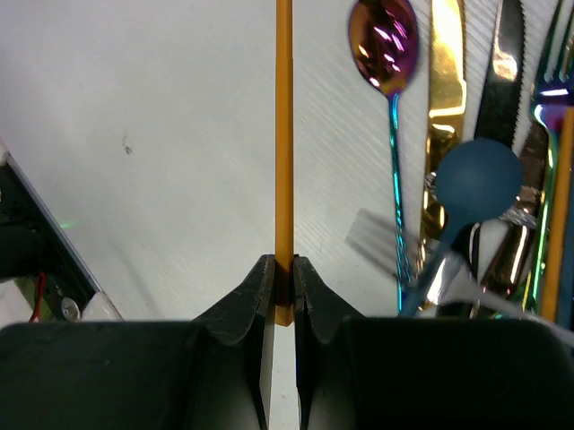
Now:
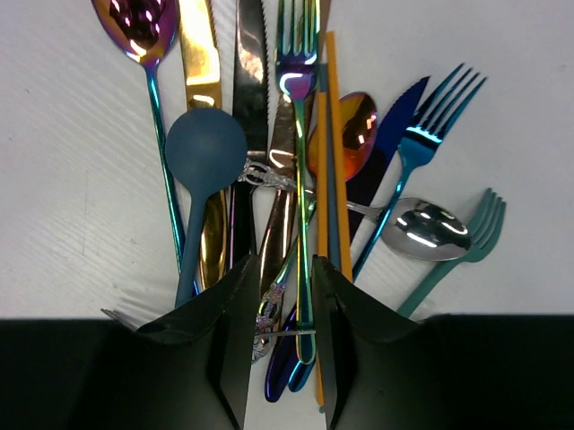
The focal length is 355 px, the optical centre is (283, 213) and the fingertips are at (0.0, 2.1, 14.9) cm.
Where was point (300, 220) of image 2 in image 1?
[535, 260]
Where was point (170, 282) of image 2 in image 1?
[385, 289]
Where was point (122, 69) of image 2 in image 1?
[372, 102]
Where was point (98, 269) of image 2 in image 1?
[329, 265]
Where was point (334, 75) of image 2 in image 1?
out of view
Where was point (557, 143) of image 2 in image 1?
out of view
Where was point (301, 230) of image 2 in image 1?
[534, 269]
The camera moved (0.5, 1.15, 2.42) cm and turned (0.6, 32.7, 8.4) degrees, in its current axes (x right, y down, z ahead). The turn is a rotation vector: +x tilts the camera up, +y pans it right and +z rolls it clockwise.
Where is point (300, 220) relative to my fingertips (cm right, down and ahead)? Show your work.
In image 1: (535, 260)
Lens distortion: small
Without the rotation = (535, 260) rotated by (-0.6, -32.7, -8.4) degrees = (304, 238)
Shift in y = 238 - 220 = 18 px
Pixels from centre = 238 - 213 = 25 px
Depth = (focal length * move down - pixels from centre * move ahead) / shift = (355 * 1.15 - 25 * 2.42) / 18 = (408.25 - 60.5) / 18 = 347.75 / 18 = 19.3 cm
Right of the camera = (x - centre x) * depth / focal length = (300 - 283) * 19.3 / 355 = 0.9 cm
Down from the camera = (y - centre y) * depth / focal length = (220 - 213) * 19.3 / 355 = 0.4 cm
Offset = (right, down, depth) - fingertips = (0.9, 0.4, 19.3) - (0.0, 2.1, 14.9) = (0.9, -1.7, 4.4) cm
Between the fingers? no
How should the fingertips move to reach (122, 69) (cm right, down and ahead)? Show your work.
In image 1: (372, 102)
Lens distortion: small
Without the rotation = (372, 102) rotated by (-0.6, -32.7, -8.4) degrees = (146, 106)
Shift in y = 106 - 69 = 37 px
Pixels from centre = 106 - 213 = -107 px
Depth = (focal length * move down - pixels from centre * move ahead) / shift = (355 * 1.15 - (-107) * 2.42) / 37 = (408.25 - (-258.94)) / 37 = 667.19 / 37 = 18.0 cm
Right of the camera ≈ -8.3 cm
Down from the camera ≈ -7.4 cm
Offset = (right, down, depth) - fingertips = (-8.3, -7.4, 18.0) - (0.0, 2.1, 14.9) = (-8.3, -9.5, 3.1) cm
Between the fingers? no
